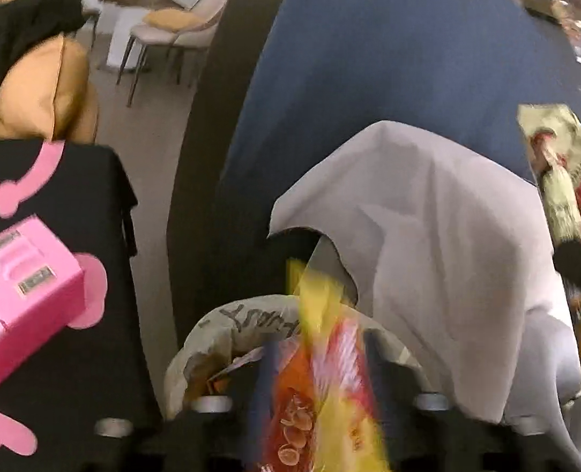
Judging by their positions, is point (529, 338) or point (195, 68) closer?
point (529, 338)

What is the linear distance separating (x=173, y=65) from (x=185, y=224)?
2414 mm

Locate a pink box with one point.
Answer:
(8, 296)

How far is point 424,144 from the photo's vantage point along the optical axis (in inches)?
12.91

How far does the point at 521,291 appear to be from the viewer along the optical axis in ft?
0.691

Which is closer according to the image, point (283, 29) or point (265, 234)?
point (283, 29)

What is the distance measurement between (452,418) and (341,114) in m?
0.369

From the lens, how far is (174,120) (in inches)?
70.76

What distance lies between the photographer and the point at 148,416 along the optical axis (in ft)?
0.570

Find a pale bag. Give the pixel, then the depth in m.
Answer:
(236, 344), 0.240 m

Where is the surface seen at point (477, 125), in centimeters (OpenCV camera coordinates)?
(29.3, -18.5, 44.5)

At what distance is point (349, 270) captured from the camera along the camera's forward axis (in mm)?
404

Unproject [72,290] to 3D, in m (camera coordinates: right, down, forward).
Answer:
(-0.147, 0.032, 0.183)

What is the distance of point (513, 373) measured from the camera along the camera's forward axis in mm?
206

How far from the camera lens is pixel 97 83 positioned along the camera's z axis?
6.072ft

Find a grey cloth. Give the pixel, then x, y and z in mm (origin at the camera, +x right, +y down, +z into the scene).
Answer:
[429, 254], at (129, 16, 288)

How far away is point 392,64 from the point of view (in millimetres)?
346

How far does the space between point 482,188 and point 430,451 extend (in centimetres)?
27.7

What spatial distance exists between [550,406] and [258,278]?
0.448 meters

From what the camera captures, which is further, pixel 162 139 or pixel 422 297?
pixel 162 139
